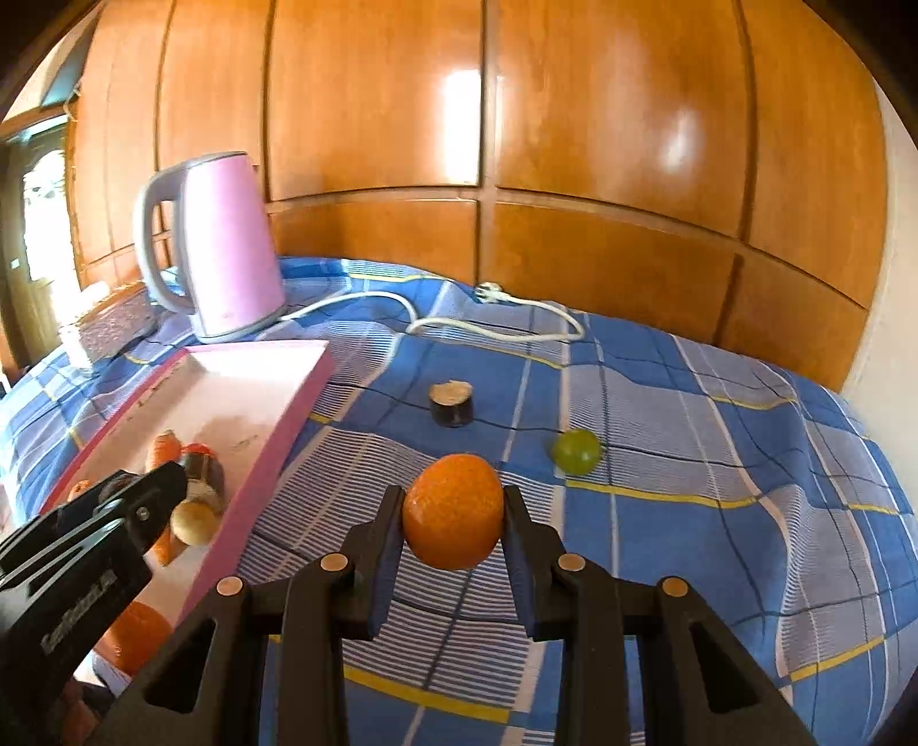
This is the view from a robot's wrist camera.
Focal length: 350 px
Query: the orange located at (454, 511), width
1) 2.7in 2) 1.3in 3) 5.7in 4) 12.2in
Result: 2) 1.3in
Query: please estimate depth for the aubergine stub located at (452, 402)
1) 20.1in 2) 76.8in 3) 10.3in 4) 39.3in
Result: 3) 10.3in
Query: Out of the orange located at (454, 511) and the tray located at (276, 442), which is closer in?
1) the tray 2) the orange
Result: 2) the orange
